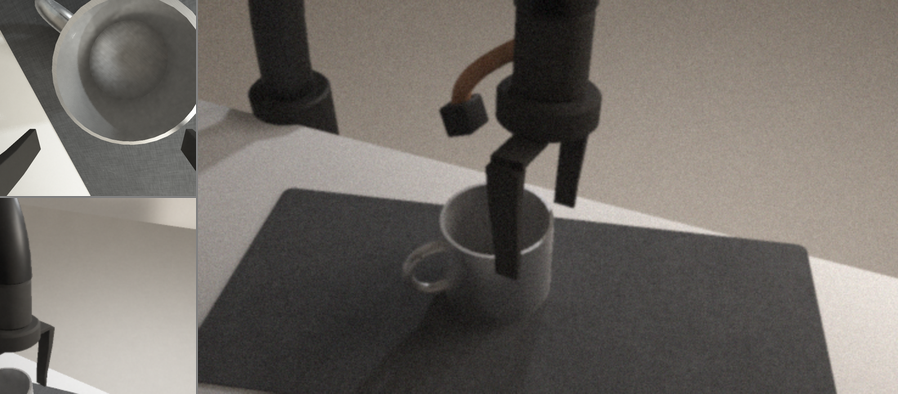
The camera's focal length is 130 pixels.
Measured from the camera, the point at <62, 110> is 19.3 cm away.
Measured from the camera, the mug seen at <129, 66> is 14.3 cm away.
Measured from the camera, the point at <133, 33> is 13.0 cm away.
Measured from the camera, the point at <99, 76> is 15.5 cm away.
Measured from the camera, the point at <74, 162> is 23.1 cm away.
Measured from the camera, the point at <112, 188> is 23.8 cm away.
